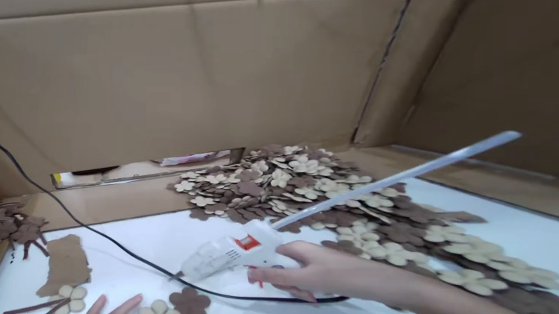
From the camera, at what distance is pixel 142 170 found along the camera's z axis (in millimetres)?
566

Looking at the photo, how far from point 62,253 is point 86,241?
4.3 cm

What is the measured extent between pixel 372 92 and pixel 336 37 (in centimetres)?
20.4

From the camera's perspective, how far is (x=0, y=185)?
1.002ft

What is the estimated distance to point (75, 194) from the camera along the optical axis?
0.40 metres

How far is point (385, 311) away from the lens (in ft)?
1.05

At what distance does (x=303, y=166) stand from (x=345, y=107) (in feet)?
0.95

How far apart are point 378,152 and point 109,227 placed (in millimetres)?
784

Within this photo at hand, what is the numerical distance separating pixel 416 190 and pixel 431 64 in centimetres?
42.6

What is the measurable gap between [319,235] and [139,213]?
29.5 cm

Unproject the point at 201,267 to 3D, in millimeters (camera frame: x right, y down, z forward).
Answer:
(-67, 151, 235)

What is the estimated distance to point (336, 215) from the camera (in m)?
0.47

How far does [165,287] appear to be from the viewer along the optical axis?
0.26 metres

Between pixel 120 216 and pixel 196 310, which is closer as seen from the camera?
pixel 196 310

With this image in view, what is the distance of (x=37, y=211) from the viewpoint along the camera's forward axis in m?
0.31

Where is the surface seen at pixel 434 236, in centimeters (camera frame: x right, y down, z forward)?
(17.8, 14.3, 45.7)

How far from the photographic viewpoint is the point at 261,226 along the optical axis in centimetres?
25.0

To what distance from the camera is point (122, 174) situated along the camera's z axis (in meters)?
0.53

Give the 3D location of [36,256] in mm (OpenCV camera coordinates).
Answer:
(-336, 206, 228)

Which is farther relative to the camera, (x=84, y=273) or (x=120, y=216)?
(x=120, y=216)
